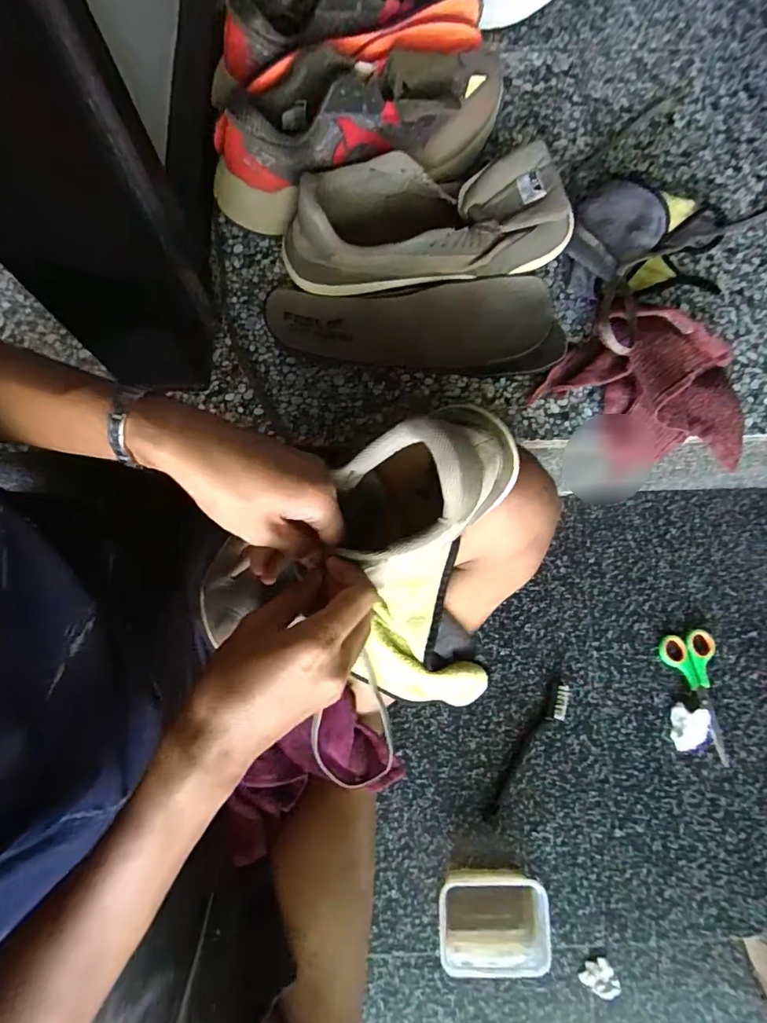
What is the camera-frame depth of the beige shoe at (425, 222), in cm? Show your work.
Opposite edges: (281, 246), (572, 208)
True span parallel to the image plane ~ 28.5 cm
Span in pixels = sqrt((572 - 281)**2 + (246 - 208)**2) = 293 px
Focal length ~ 510 px
Depth = focal length * true span / span in pixels = 510 * 28.5 / 293 = 49.6 cm
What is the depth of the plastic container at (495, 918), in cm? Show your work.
Opposite edges: (438, 924), (550, 924)
True span parallel to the image plane ~ 11.6 cm
Span in pixels = 550 - 438 = 112 px
Depth = focal length * true span / span in pixels = 510 * 11.6 / 112 = 52.8 cm
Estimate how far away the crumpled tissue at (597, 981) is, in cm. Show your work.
Opposite edges: (586, 960), (613, 999)
True span parallel to the image plane ~ 6.1 cm
Span in pixels = sqrt((613 - 586)**2 + (999 - 960)**2) = 47 px
Depth = focal length * true span / span in pixels = 510 * 6.1 / 47 = 66.2 cm
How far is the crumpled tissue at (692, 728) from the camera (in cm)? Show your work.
Opposite edges: (681, 703), (681, 753)
True span parallel to the image plane ~ 5.7 cm
Span in pixels = 753 - 703 = 50 px
Depth = focal length * true span / span in pixels = 510 * 5.7 / 50 = 58.1 cm
